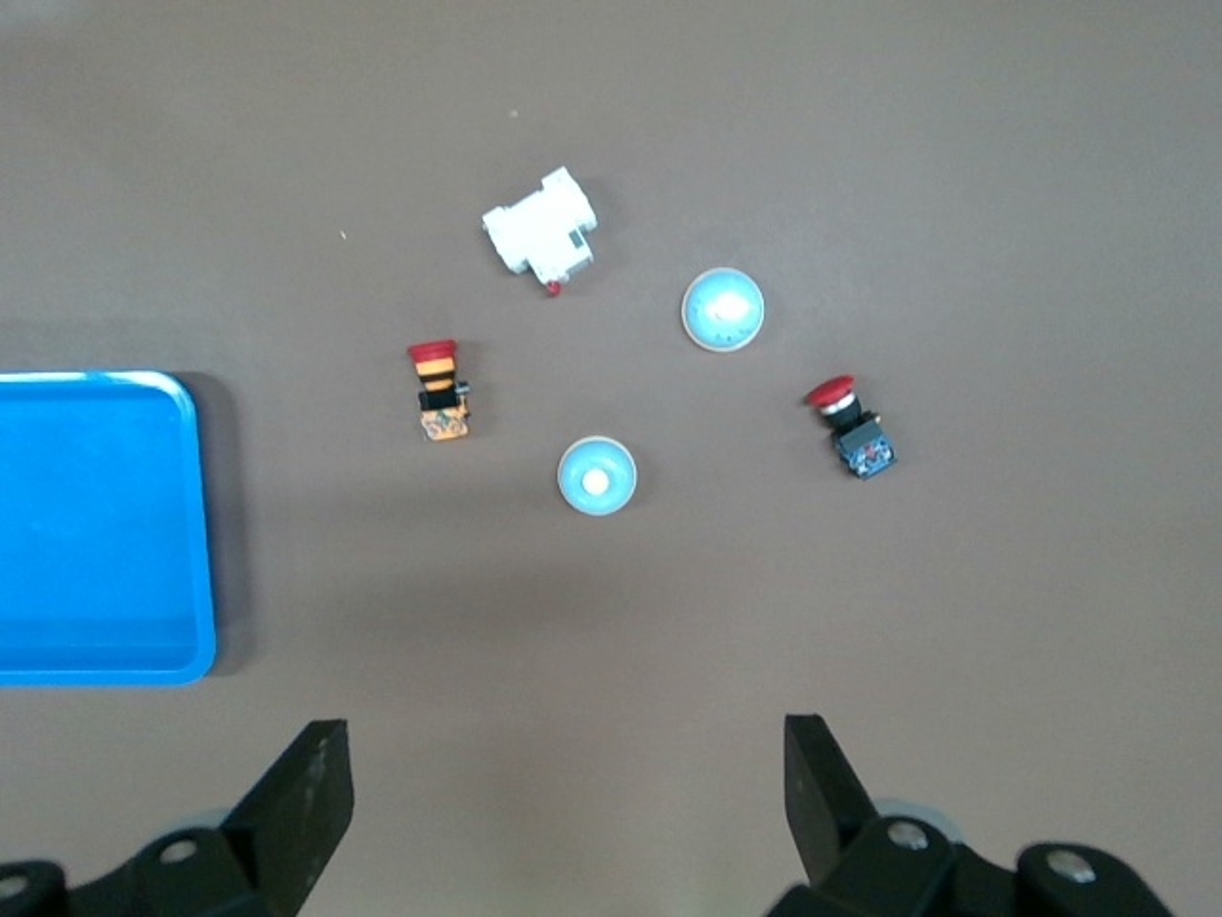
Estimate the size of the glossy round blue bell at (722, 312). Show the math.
Real size ≈ 6.4 cm
Opposite edges: (722, 268), (722, 352)
Apparent size = 352 - 268 = 84 px
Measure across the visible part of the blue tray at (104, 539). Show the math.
Real size ≈ 26.3 cm
Opposite edges: (107, 373), (107, 684)
Apparent size = 684 - 373 = 311 px
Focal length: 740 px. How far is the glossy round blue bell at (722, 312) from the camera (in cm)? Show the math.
Depth = focal length × real size / apparent size = 740 × 6.4 / 84 = 56.4 cm
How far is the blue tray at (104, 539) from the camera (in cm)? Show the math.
Depth = focal length × real size / apparent size = 740 × 26.3 / 311 = 62.6 cm
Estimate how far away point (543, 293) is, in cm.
59.5
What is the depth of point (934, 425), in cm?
59.6
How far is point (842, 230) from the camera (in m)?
0.580
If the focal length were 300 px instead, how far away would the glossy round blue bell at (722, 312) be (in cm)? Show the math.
Depth = focal length × real size / apparent size = 300 × 6.4 / 84 = 22.9 cm
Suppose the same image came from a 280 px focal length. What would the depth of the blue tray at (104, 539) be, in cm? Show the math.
Depth = focal length × real size / apparent size = 280 × 26.3 / 311 = 23.7 cm
